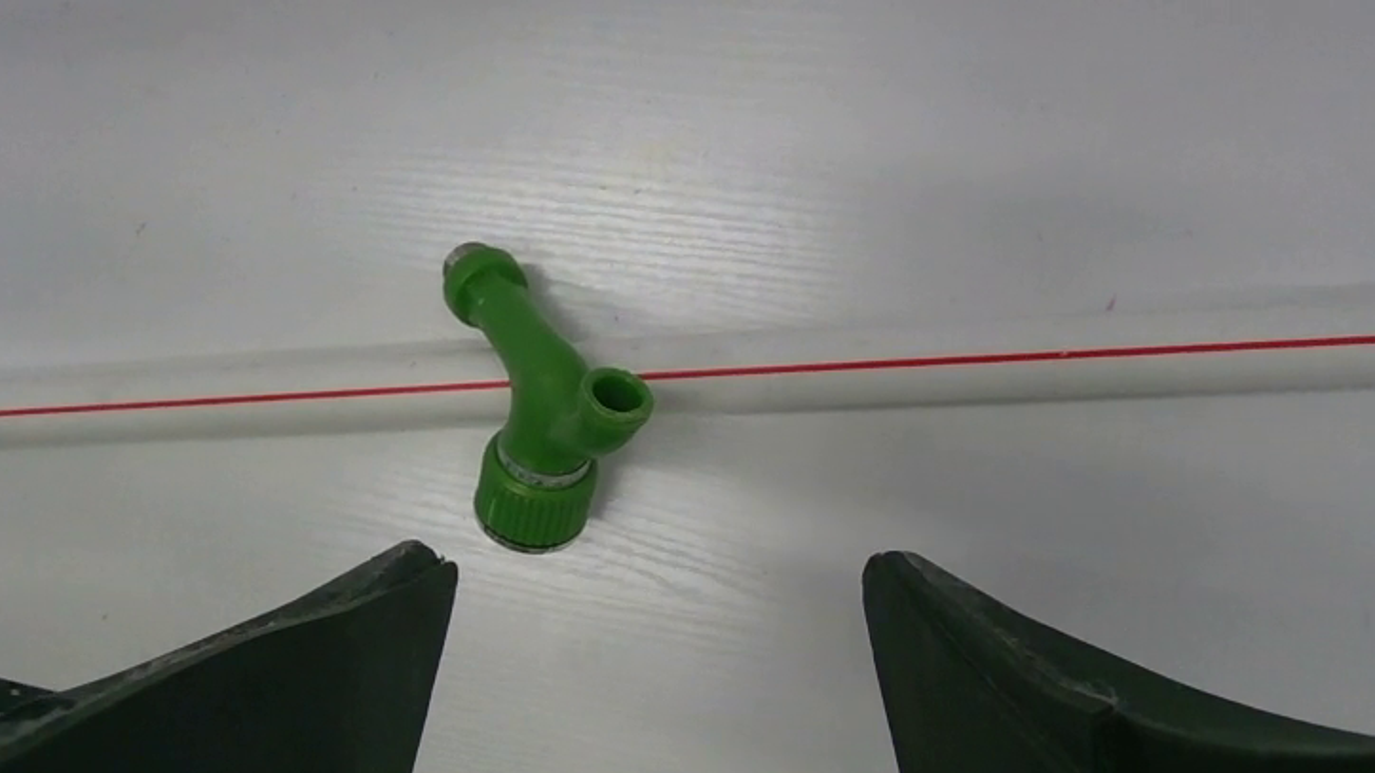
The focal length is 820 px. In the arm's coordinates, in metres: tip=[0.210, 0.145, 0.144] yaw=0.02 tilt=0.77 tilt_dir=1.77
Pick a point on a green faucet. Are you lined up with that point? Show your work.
Green faucet: pixel (578, 409)
Where the gripper would land if it went straight down: (729, 458)
Offset right in the picture ≈ -0.035 m
Offset up in the picture ≈ 0.021 m
Picture right, in the arm's axes = (cos(yaw), sin(yaw)) = (cos(0.02), sin(0.02)) = (1.000, 0.020)
Picture up, in the arm's axes = (-sin(yaw), cos(yaw)) = (-0.020, 1.000)
Move = offset right · picture right + offset up · picture up = -0.035 · (1.000, 0.020) + 0.021 · (-0.020, 1.000) = (-0.035, 0.020) m
Target = tip + move = (0.210, 0.145) + (-0.035, 0.020) = (0.175, 0.165) m
Length of the move = √((-0.035)² + 0.020²) = 0.040 m
Lined up (within 0.02 m)? 0.040 ≥ 0.02, so no
